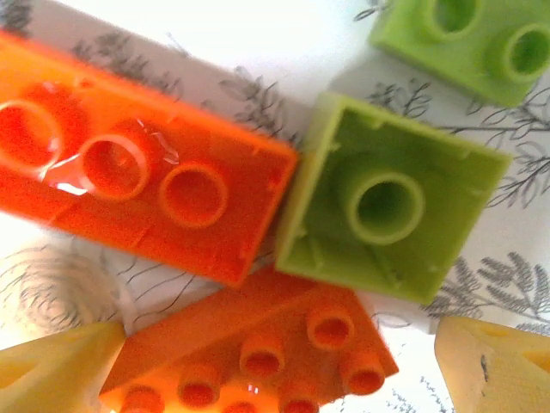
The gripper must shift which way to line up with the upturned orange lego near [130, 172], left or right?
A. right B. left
B
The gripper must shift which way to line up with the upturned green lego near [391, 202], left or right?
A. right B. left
A
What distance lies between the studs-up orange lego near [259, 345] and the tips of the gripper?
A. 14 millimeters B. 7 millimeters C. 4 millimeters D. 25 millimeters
D
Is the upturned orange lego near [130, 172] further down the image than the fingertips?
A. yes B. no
B
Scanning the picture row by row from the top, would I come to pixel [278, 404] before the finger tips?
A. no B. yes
A
